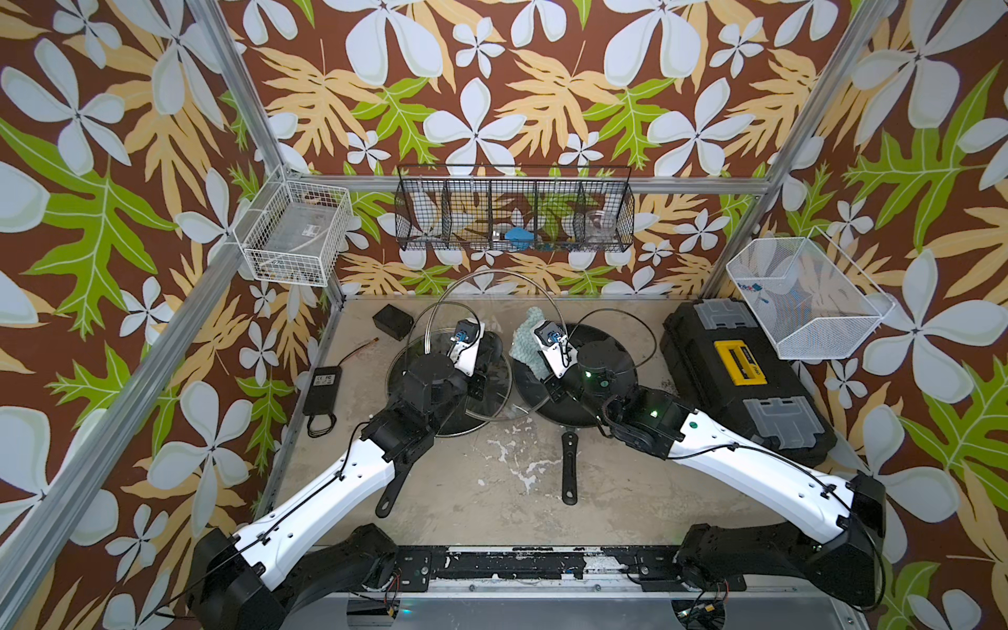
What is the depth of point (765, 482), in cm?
43.8
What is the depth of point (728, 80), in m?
0.793
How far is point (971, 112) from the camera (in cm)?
54.7
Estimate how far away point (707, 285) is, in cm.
122.1
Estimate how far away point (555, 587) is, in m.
0.745
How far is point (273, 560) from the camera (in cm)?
40.5
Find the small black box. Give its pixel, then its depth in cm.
(397, 325), 110.0 cm
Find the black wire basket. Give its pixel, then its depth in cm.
(521, 209), 102.0 cm
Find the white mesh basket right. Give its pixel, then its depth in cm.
(812, 302), 83.2 cm
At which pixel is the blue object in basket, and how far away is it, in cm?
(521, 237), 95.2 cm
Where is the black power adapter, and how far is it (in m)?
(323, 391), 1.001 m
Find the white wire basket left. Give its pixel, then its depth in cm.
(295, 232), 87.1 cm
